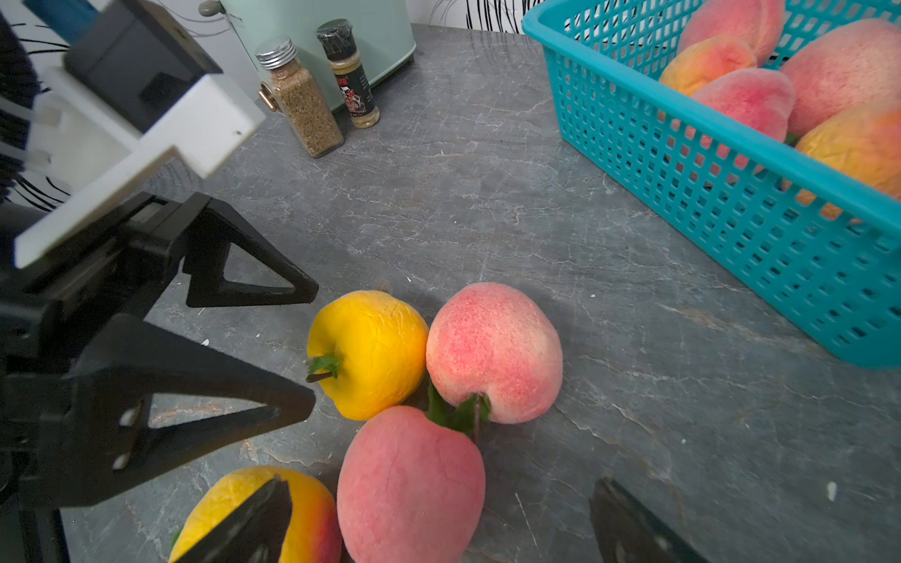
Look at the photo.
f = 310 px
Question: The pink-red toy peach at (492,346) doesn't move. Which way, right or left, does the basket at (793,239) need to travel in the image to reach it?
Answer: Left

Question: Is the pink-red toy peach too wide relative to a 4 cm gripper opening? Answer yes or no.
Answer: Yes

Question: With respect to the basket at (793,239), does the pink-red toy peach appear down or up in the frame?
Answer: Down

